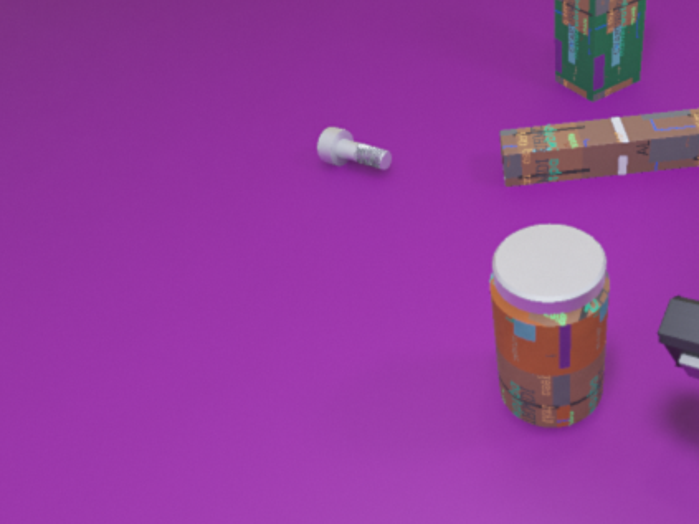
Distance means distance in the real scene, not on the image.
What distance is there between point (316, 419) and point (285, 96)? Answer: 49.9 cm
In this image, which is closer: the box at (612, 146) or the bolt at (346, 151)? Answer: the box
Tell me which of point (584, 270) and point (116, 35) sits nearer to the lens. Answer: point (584, 270)
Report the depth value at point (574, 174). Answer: 67.5 cm
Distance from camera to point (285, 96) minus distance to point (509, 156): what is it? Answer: 24.6 cm
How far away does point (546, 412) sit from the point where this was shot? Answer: 46.6 cm
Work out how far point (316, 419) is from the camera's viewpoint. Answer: 53.4 cm
